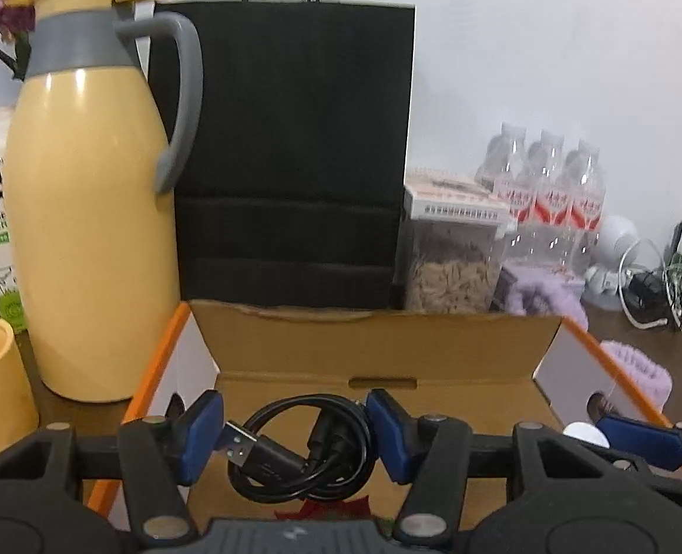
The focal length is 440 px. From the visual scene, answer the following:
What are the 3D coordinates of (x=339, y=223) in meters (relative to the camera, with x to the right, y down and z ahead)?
(-0.001, -0.053, 0.431)

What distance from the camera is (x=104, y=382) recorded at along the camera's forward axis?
11.49 inches

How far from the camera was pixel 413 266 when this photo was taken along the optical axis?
0.453 metres

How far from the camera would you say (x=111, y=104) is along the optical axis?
0.246 m

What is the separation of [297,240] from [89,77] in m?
0.254

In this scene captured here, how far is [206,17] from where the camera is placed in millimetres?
352

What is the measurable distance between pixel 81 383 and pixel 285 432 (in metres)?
0.162

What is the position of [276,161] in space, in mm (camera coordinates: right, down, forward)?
(-60, -112, 408)

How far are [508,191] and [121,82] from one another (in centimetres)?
43.6

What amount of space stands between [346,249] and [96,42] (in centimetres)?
29.9

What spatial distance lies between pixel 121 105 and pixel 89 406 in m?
0.228

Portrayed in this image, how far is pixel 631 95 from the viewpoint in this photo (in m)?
0.516

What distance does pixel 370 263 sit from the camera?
17.70 inches

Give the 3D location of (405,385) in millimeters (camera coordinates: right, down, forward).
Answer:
(56, 93, 366)

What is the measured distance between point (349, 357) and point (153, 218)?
18.8 centimetres

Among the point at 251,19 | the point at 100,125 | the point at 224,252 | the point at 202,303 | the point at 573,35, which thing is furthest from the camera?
the point at 573,35

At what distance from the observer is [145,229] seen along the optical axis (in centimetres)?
28.5

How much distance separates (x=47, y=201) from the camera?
0.781ft

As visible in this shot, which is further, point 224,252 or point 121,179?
point 224,252

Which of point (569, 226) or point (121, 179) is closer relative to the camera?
point (121, 179)

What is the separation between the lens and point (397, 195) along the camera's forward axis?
0.421 metres

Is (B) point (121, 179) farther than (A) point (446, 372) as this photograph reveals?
No

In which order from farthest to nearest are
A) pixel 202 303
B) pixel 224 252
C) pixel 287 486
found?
pixel 224 252 > pixel 202 303 > pixel 287 486
